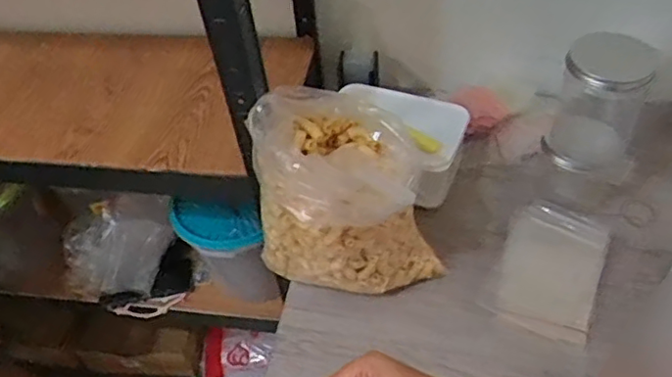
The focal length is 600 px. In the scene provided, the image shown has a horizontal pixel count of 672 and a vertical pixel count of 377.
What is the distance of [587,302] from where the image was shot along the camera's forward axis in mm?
726

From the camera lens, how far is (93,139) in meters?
0.891

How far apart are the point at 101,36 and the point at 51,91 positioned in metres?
0.139

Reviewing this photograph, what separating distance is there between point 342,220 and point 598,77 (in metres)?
0.322

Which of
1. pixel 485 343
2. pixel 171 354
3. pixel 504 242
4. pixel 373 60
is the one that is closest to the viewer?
pixel 485 343

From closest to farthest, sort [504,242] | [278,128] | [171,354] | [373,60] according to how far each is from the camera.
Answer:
[278,128] < [504,242] < [373,60] < [171,354]

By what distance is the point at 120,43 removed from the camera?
3.354ft

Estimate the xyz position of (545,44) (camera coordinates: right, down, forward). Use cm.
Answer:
(33.4, -23.0, 96.1)

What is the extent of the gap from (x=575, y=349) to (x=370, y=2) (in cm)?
58.9

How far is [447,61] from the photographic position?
41.48 inches

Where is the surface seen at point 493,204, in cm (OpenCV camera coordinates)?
(22.2, 2.2, 85.0)

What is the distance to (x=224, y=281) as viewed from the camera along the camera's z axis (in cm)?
113.2

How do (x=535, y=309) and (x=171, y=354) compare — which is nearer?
(x=535, y=309)

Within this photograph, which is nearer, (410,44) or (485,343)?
(485,343)

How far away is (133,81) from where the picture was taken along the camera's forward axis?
0.956 m

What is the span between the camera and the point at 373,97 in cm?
88.2

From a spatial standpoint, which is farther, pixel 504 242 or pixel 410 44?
pixel 410 44

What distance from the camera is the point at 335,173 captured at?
0.642 metres

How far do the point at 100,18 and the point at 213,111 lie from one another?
0.362m

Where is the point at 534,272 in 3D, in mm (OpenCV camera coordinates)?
(249, 106, 754)

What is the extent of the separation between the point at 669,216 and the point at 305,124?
1.651 feet

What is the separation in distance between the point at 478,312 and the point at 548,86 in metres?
0.515

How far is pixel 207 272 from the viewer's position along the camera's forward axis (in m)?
1.130
